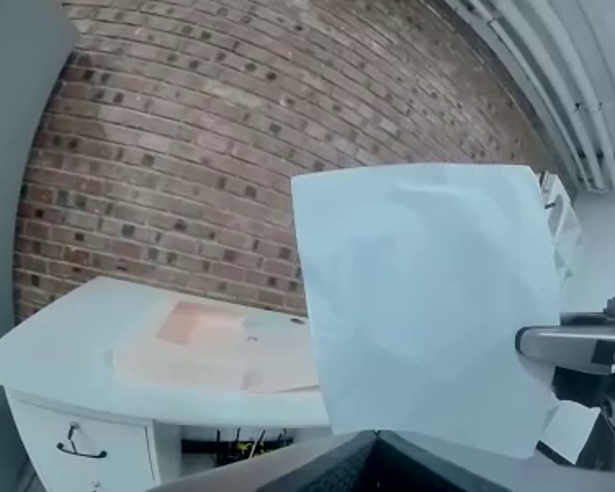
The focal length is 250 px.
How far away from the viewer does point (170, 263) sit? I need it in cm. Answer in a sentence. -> The z-distance from the camera to point (170, 263) is 88.8 cm.
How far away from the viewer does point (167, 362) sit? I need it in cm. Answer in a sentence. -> The z-distance from the camera to point (167, 362) is 42.0 cm.
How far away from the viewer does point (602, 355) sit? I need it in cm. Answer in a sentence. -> The z-distance from the camera to point (602, 355) is 8.1 cm.
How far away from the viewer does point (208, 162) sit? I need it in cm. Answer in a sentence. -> The z-distance from the camera to point (208, 162) is 89.3 cm.
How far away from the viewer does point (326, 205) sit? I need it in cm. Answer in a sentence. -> The z-distance from the camera to point (326, 205) is 18.3 cm.
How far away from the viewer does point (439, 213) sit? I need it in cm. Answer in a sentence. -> The z-distance from the camera to point (439, 213) is 16.9 cm.
